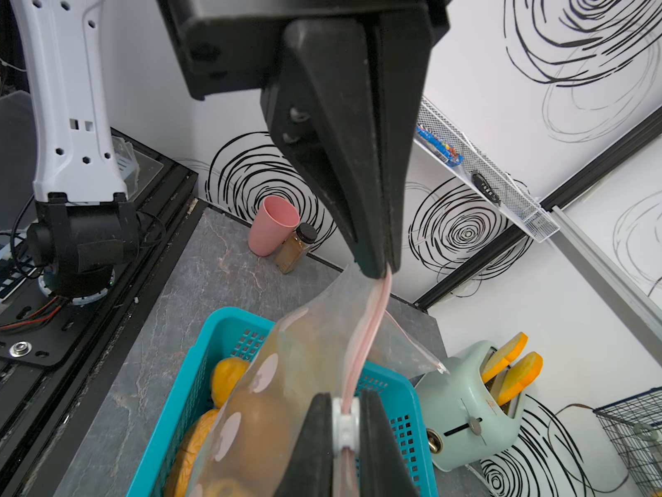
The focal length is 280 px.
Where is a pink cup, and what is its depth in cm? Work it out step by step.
Location: (270, 225)
Opposite edges: (249, 247), (289, 202)
Apparent span = √((289 − 249)² + (247 − 202)²) = 60 px
Actual span ≈ 11.8 cm
Depth = focal length × actual span / apparent span = 280 × 11.8 / 60 = 55.1 cm
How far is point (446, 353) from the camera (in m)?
0.783
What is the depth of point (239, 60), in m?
0.079
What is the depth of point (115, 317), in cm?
36.9
